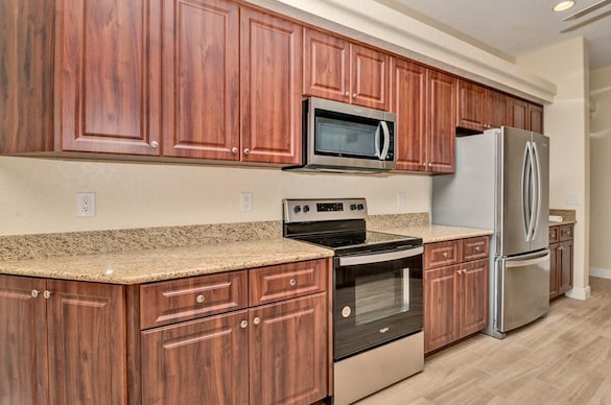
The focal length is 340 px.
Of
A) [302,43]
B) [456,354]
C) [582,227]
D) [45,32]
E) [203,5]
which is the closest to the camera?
[45,32]

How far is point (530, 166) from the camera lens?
2.94 m

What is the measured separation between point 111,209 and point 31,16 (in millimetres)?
923

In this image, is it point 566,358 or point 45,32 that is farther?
point 566,358

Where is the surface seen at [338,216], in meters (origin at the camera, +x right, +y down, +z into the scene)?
(0.26, 0.11, 2.63)

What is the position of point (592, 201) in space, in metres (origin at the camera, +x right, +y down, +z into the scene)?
(4.05, -0.01, 4.74)

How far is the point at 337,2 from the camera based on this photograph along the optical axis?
6.75 feet

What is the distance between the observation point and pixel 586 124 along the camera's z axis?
12.3ft

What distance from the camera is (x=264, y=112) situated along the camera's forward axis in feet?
6.53

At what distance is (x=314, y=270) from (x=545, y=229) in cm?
253

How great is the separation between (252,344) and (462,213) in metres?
2.22

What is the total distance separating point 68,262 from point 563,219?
447cm

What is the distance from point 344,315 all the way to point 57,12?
1.93 meters

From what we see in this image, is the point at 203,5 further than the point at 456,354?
No

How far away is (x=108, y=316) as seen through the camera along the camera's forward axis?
1.37m

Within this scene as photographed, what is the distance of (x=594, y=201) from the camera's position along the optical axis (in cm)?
472

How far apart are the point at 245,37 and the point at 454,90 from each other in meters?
1.92

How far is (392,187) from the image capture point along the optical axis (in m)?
3.03

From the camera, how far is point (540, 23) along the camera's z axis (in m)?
3.35

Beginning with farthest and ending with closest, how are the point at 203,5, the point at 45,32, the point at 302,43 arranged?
the point at 302,43, the point at 203,5, the point at 45,32

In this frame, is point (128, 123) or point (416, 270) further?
point (416, 270)

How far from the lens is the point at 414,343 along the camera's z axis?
2231 mm

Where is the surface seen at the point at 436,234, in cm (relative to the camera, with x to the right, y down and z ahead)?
(99, 24, 257)
